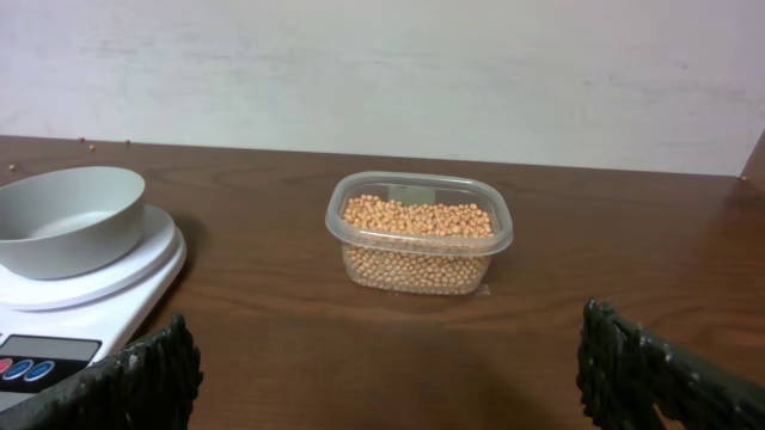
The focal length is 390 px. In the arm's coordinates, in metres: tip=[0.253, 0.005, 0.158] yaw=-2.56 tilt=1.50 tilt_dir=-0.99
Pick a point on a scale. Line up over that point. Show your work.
Scale: at (73, 317)
Going straight down, the gripper lands: below the image
Gap right in the image ≈ -0.222 m
Gap up in the image ≈ 0.143 m
Image right, in the arm's axes = (cos(yaw), sin(yaw)) = (cos(-2.56), sin(-2.56)) = (-0.836, -0.549)
Image up, in the arm's axes = (-sin(yaw), cos(yaw)) = (0.549, -0.836)
Move = gap right × image right + gap up × image up = -0.222 × (-0.836, -0.549) + 0.143 × (0.549, -0.836) = (0.264, 0.002) m
New position = tip + move = (0.253, 0.005) + (0.264, 0.002) = (0.517, 0.007) m
Length of the move = √(0.264² + 0.002²) = 0.264 m
Lined up to begin with (within 0.02 m)? 0.264 ≥ 0.02, so no
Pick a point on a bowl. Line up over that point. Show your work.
Bowl: at (73, 208)
Going straight down, the gripper lands: below the image
Gap right in the image ≈ -0.279 m
Gap up in the image ≈ 0.242 m
Image right, in the arm's axes = (cos(yaw), sin(yaw)) = (cos(-2.56), sin(-2.56)) = (-0.836, -0.549)
Image up, in the arm's axes = (-sin(yaw), cos(yaw)) = (0.549, -0.836)
Move = gap right × image right + gap up × image up = -0.279 × (-0.836, -0.549) + 0.242 × (0.549, -0.836) = (0.366, -0.049) m
New position = tip + move = (0.253, 0.005) + (0.366, -0.049) = (0.619, -0.044) m
Length of the move = √(0.366² + (-0.049)²) = 0.369 m
Lined up to begin with (within 0.02 m)? 0.369 ≥ 0.02, so no
